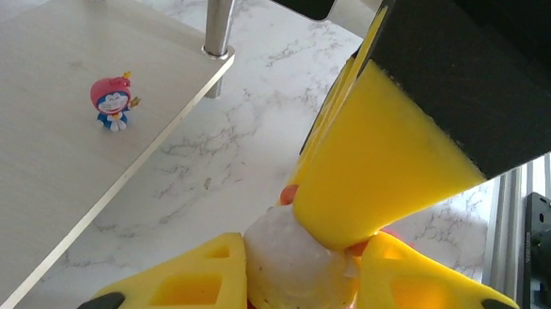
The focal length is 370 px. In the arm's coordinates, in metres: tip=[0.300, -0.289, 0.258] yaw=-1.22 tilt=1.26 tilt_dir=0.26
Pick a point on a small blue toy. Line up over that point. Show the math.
Small blue toy: pixel (109, 92)
Where the gripper would land: (303, 257)
Error right in the picture ~ -0.123 m
Error up in the picture ~ 0.178 m
Picture right, in the arm's axes = (cos(yaw), sin(yaw)) = (cos(-1.22), sin(-1.22)) = (0.344, -0.939)
Picture up, in the arm's axes = (-sin(yaw), cos(yaw)) = (0.939, 0.344)
Move = error right * picture right + error up * picture up = -0.123 * (0.344, -0.939) + 0.178 * (0.939, 0.344) = (0.125, 0.177) m
Goal = tip + move = (0.300, -0.289) + (0.125, 0.177) = (0.425, -0.112) m
Length of the move = sqrt(0.125**2 + 0.177**2) = 0.217 m
Already lined up (within 0.02 m)? 0.217 >= 0.02, so no
